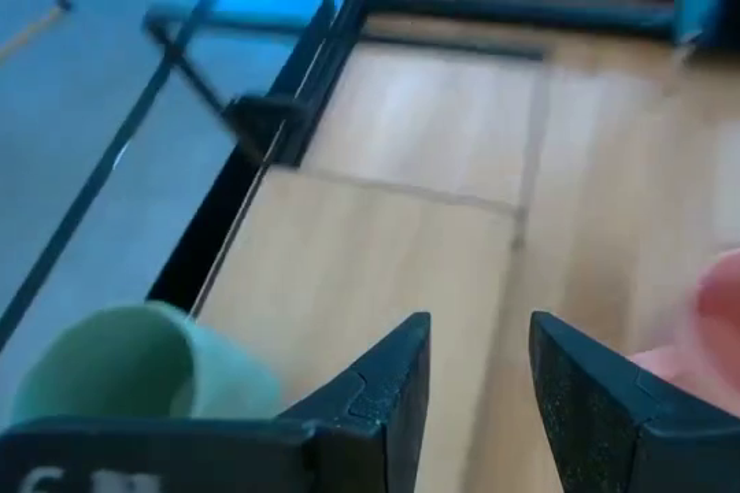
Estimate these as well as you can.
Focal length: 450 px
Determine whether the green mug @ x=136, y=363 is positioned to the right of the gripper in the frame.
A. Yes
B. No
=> B.
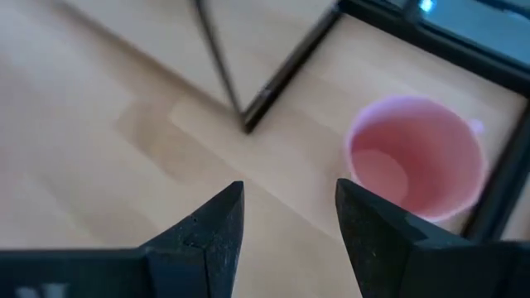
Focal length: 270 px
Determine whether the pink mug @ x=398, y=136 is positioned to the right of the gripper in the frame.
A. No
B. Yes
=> B.
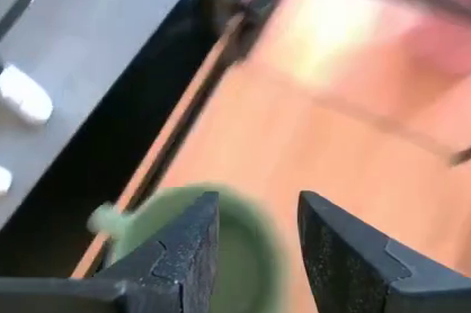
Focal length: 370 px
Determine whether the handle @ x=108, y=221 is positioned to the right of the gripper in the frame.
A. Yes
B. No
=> B.
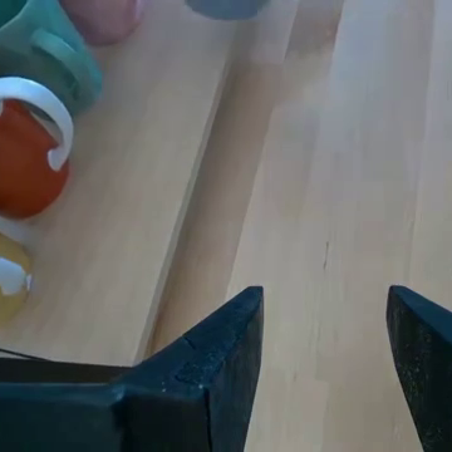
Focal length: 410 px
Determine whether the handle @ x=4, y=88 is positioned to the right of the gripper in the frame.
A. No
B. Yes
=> A.
